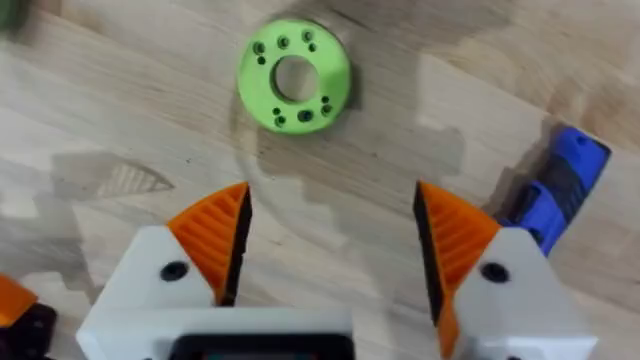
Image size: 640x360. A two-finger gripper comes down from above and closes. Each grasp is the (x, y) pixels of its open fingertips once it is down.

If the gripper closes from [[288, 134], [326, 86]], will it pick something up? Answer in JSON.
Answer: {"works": false, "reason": "finger_hits_object"}

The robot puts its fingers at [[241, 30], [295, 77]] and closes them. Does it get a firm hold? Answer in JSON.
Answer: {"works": true}

